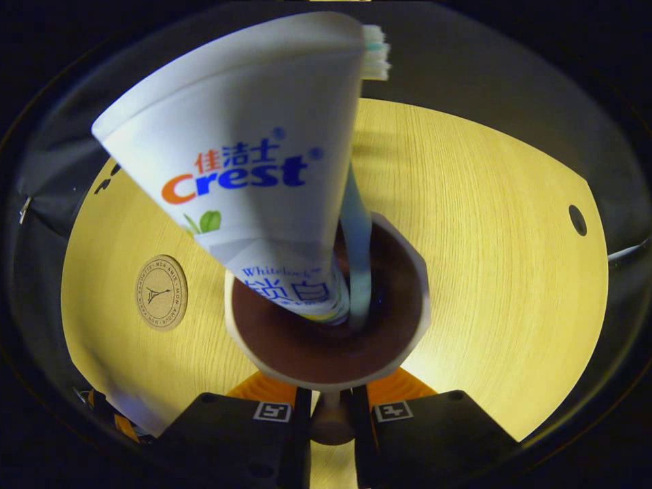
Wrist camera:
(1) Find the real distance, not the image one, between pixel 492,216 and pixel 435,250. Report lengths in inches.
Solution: Approximately 3.2 inches.
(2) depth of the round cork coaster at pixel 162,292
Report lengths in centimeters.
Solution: Approximately 18.3 centimeters.
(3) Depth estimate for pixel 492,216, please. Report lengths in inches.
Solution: Approximately 6.6 inches.
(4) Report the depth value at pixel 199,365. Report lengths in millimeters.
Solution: Approximately 159 millimeters.
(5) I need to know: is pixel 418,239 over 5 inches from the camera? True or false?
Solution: True.
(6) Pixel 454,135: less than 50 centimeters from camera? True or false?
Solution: True.
